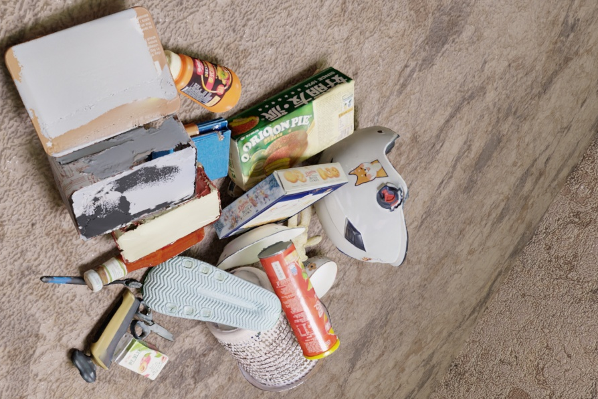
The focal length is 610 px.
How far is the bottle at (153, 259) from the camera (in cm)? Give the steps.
Opposite edges: (85, 282), (205, 230)
Actual size across the view ≈ 20.8 cm
Size in the image = sqrt((205 - 85)^2 + (282 - 230)^2) = 131 px
Depth = focal length * actual size / size in the image = 610 * 20.8 / 131 = 96.9 cm
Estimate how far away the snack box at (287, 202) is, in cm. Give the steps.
Opposite edges: (217, 236), (339, 163)
Actual size across the view ≈ 24.9 cm
Size in the image = sqrt((339 - 217)^2 + (236 - 163)^2) = 142 px
Depth = focal length * actual size / size in the image = 610 * 24.9 / 142 = 107.0 cm
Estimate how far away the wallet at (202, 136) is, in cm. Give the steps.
Opposite edges: (151, 154), (229, 154)
Actual size across the view ≈ 12.0 cm
Size in the image = 229 - 151 = 78 px
Depth = focal length * actual size / size in the image = 610 * 12.0 / 78 = 93.8 cm
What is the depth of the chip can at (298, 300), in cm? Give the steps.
Opposite edges: (273, 244), (326, 356)
Actual size across the view ≈ 22.3 cm
Size in the image = sqrt((326 - 273)^2 + (356 - 244)^2) = 124 px
Depth = focal length * actual size / size in the image = 610 * 22.3 / 124 = 109.7 cm
